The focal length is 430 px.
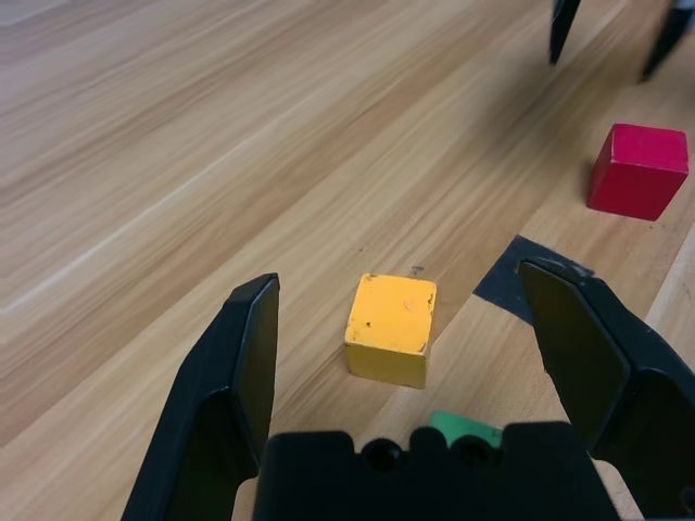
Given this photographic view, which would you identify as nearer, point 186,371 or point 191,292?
point 186,371

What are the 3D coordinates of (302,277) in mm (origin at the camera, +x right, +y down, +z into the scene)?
(-27, 9, 256)

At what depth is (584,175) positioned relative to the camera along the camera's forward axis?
0.951 feet

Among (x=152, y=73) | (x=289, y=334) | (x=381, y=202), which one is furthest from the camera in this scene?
(x=152, y=73)

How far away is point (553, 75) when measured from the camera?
356 mm

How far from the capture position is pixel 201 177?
31.6cm

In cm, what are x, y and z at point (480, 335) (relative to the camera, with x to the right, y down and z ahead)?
(7.0, 3.9, 22.6)

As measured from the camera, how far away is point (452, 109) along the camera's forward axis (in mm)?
342

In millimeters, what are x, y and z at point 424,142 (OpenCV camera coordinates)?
(58, -90, 322)

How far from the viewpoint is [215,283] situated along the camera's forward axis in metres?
0.26

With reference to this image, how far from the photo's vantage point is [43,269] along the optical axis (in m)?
0.27

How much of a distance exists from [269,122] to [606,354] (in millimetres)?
319

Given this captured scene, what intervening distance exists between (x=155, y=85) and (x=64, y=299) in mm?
231

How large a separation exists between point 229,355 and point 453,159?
0.26m

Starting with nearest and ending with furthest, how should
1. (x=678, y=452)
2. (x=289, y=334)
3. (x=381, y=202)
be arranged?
(x=678, y=452) < (x=289, y=334) < (x=381, y=202)

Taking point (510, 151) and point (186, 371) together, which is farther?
point (510, 151)

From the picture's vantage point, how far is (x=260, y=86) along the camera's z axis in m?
0.38

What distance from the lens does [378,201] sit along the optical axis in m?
0.29

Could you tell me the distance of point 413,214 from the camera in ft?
0.92

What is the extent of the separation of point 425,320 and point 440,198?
12.2 centimetres

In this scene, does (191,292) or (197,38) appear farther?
(197,38)

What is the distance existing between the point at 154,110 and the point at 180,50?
0.316 feet

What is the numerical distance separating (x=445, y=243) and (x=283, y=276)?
3.97 inches
